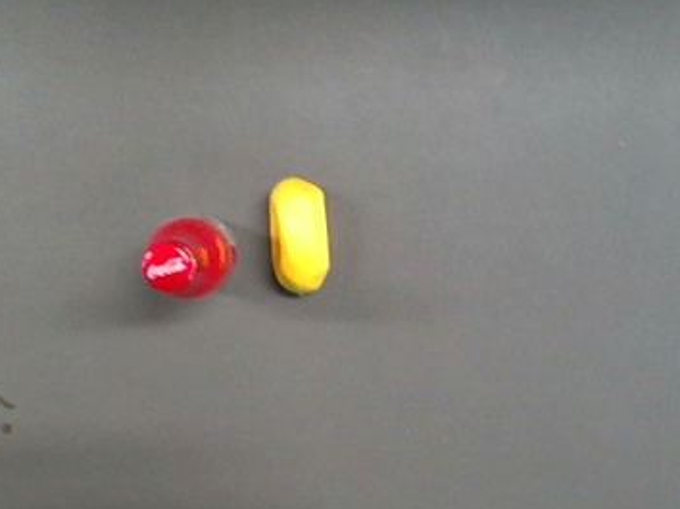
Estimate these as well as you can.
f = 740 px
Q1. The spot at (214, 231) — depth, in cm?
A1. That's 46.4 cm.

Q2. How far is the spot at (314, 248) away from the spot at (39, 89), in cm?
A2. Somewhere around 24.0 cm.

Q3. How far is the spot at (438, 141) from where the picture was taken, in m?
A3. Looks like 0.579 m.

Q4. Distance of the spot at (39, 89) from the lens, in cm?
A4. Its depth is about 55.3 cm.

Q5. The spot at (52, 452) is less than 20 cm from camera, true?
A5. nope

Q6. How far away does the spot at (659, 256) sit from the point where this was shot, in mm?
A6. Its depth is about 597 mm.

